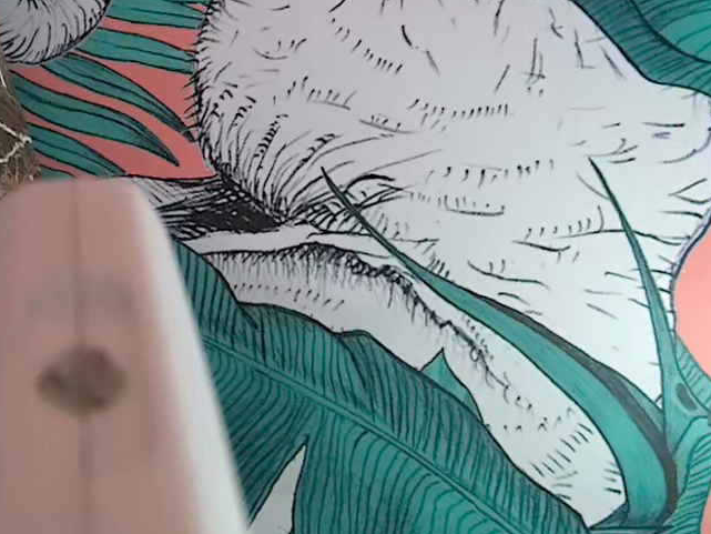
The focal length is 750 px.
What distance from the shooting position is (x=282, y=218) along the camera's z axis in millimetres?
795

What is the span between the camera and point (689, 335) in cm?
82.5

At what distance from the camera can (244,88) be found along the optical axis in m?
0.783

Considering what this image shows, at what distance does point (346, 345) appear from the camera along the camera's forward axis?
31.87 inches

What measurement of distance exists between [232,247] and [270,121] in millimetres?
129

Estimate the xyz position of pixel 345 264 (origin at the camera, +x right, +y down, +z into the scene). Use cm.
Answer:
(-1.7, -0.4, 80.2)

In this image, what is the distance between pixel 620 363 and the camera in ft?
2.707

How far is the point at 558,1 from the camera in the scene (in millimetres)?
794

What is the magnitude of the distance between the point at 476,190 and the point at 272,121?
204 millimetres

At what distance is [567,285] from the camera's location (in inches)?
32.09

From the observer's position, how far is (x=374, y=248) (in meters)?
0.803

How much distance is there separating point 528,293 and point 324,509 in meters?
0.282

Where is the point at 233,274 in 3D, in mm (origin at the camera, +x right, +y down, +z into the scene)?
(-130, 8, 797)

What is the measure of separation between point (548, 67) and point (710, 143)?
5.72 inches

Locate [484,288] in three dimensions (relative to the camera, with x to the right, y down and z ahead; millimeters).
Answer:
(109, 16, 812)

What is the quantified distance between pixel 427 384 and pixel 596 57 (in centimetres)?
32.7

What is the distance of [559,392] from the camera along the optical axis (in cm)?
82.5
